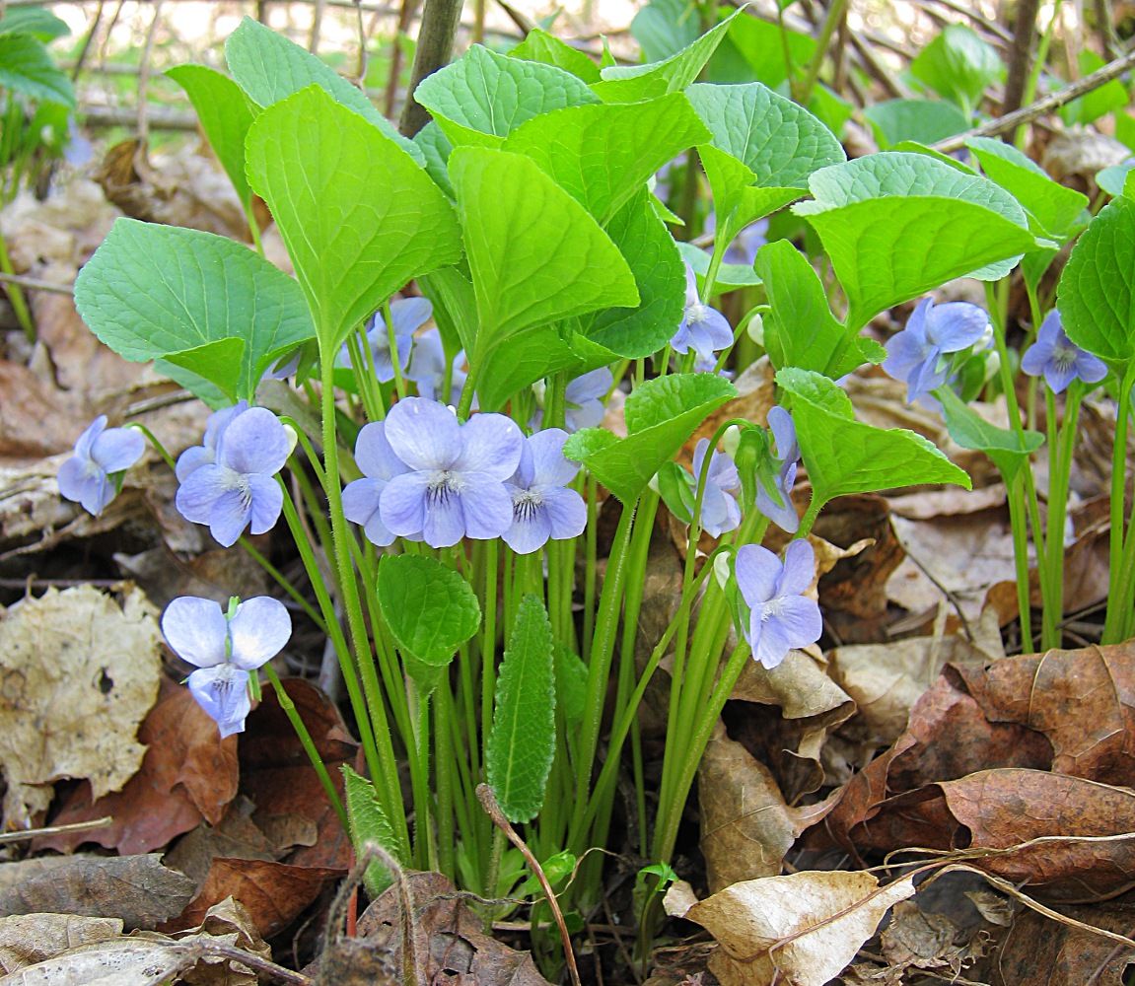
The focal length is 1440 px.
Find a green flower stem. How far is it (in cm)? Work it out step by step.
Pixel: (351, 599)
Edges: (319, 340), (405, 849)
Size in the image = √((405 − 319)² + (849 − 340)²) = 516 px
True size ≈ 8.1 cm
Depth = focal length × true size / size in the image = 1440 × 8.1 / 516 = 22.6 cm
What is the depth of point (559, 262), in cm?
20.4
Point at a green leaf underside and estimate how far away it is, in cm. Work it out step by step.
Pixel: (347, 207)
Edges: (284, 100), (395, 291)
Size in the image = √((395 − 284)² + (291 − 100)²) = 221 px
True size ≈ 3.2 cm
Depth = focal length × true size / size in the image = 1440 × 3.2 / 221 = 20.9 cm
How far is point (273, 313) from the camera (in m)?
0.244
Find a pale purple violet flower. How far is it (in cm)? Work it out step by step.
Pixel: (450, 473)
Edges: (443, 404), (452, 543)
Size in the image = √((452 − 443)² + (543 − 404)²) = 139 px
True size ≈ 2.1 cm
Depth = focal length × true size / size in the image = 1440 × 2.1 / 139 = 21.8 cm
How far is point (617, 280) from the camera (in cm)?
20.2
